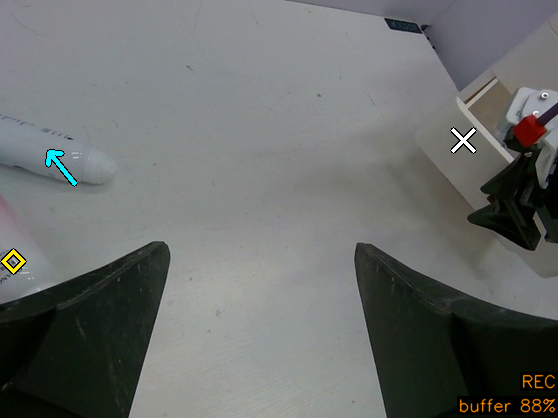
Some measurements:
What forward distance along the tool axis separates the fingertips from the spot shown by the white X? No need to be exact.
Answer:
About 25 cm.
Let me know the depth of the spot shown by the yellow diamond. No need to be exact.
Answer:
It's 26 cm away.
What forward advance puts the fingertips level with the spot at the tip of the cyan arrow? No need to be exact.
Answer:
Roughly 16 cm ahead of the tips.
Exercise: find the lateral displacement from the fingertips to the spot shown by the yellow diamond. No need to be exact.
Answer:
About 20 cm left, I think.
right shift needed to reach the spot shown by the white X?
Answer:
yes
